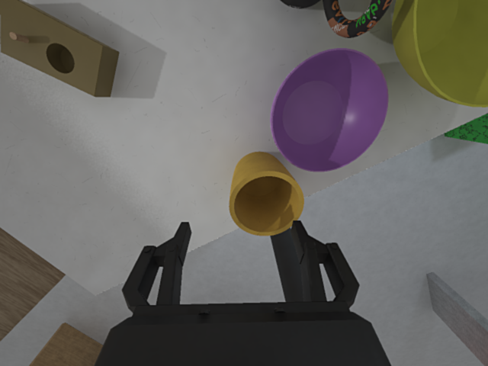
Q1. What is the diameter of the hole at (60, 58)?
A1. 0.021 meters

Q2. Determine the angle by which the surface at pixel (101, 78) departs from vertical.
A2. 1°

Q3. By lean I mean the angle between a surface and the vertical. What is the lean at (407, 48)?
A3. 16°

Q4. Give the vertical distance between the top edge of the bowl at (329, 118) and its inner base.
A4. 0.037 meters

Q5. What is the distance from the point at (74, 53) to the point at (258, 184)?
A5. 0.199 meters

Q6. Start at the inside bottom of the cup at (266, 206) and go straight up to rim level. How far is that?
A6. 0.065 meters

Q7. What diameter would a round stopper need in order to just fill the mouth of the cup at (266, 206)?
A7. 0.055 meters

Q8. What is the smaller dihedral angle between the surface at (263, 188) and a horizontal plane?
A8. 0°

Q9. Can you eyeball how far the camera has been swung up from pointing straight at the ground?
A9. 24°

